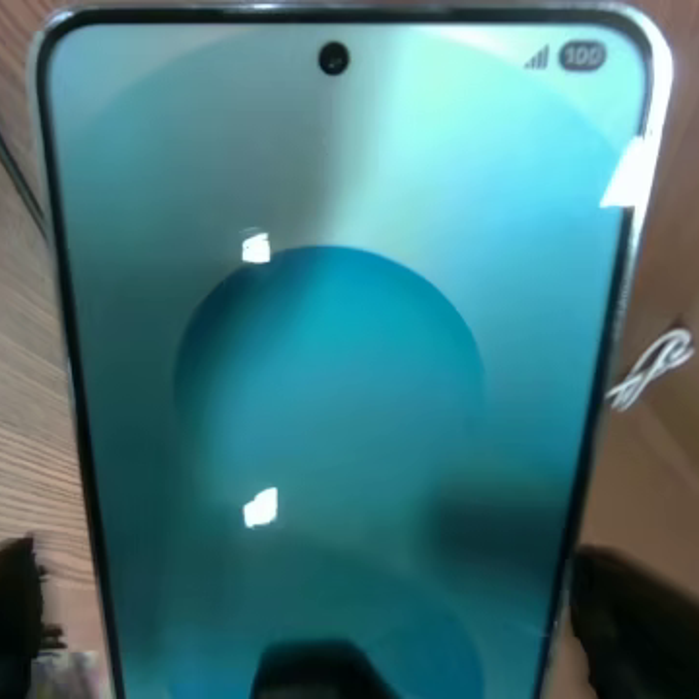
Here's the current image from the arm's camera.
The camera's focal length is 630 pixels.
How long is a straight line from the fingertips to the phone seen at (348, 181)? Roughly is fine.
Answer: The phone seen at (348, 181) is 2 in away.
